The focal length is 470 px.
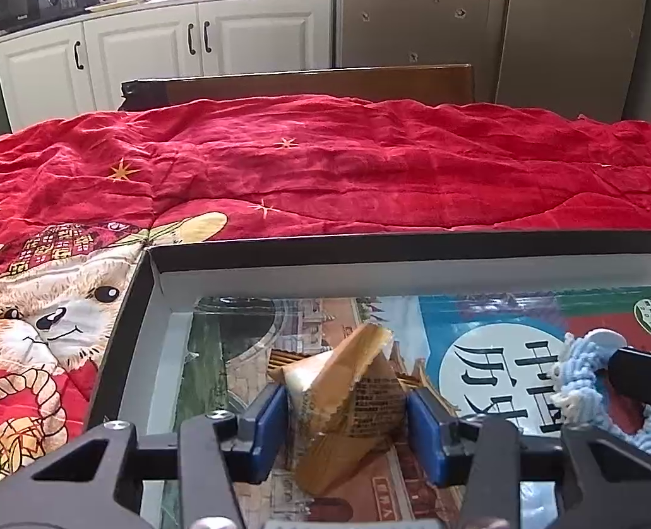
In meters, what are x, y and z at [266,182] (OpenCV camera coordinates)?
(-0.042, -0.058, 0.328)

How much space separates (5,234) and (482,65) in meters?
1.241

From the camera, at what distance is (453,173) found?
33.6 cm

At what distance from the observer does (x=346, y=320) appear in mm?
212

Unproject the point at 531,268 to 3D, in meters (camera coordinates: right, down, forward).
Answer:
(0.104, 0.002, 0.222)

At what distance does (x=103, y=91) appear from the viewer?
154.8 centimetres

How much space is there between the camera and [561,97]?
121.6 centimetres

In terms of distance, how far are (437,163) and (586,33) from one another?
1.168 meters

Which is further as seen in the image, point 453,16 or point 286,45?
point 286,45

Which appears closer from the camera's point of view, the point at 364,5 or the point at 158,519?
the point at 158,519

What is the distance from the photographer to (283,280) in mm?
217

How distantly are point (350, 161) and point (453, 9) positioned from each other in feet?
3.330

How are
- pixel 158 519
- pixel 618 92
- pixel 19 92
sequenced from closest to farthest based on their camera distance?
pixel 158 519 → pixel 618 92 → pixel 19 92

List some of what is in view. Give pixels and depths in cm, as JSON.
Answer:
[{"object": "crinkled tan foil snack packet", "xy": [352, 398], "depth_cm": 13.9}, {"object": "shallow black-rimmed cardboard tray", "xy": [421, 252], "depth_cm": 21.7}]

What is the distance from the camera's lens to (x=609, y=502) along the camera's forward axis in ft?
0.186

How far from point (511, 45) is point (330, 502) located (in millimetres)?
1315

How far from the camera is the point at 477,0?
106.9cm

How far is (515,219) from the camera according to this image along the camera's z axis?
0.295 metres
